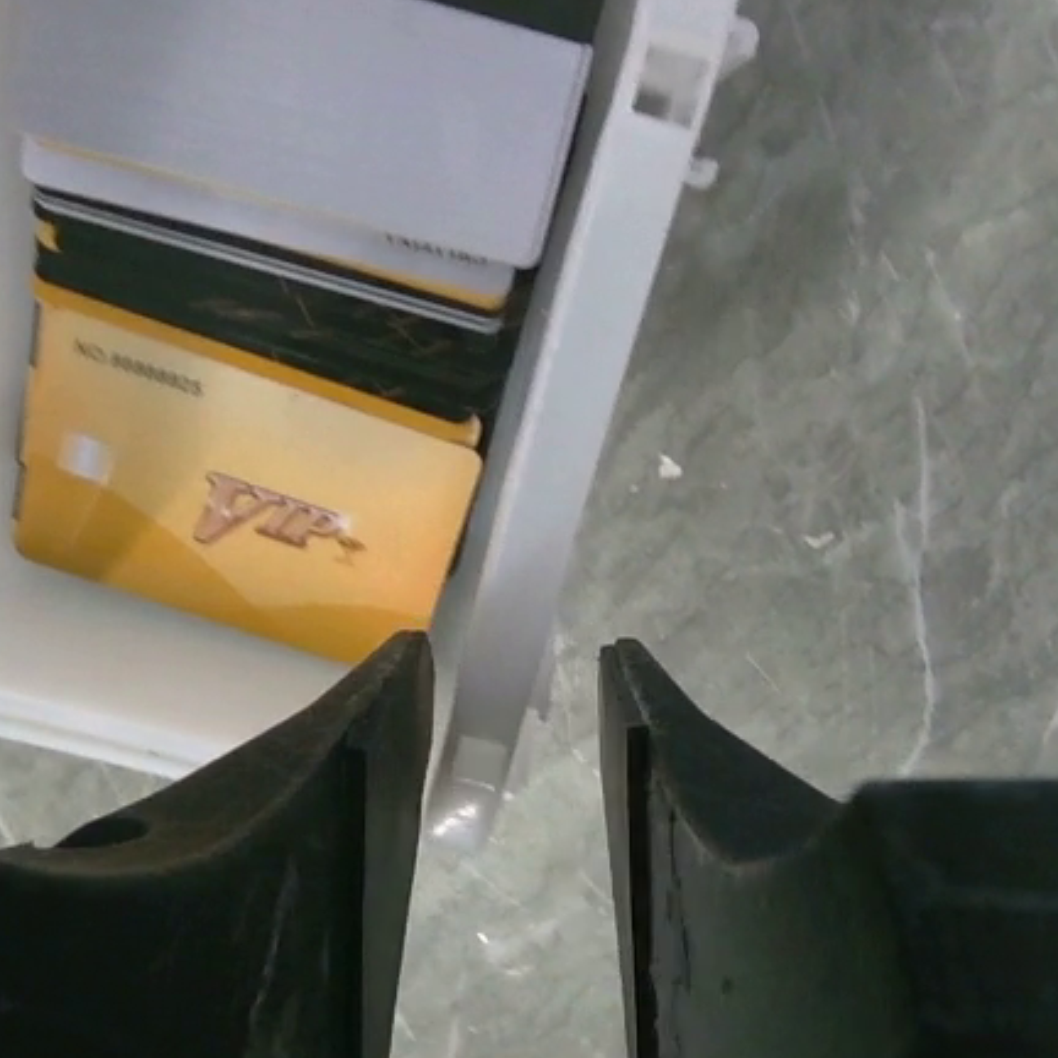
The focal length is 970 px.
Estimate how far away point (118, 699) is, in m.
0.184
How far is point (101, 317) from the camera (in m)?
0.171
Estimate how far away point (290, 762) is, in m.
0.095
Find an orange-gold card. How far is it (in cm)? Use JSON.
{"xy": [204, 483], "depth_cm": 18.0}
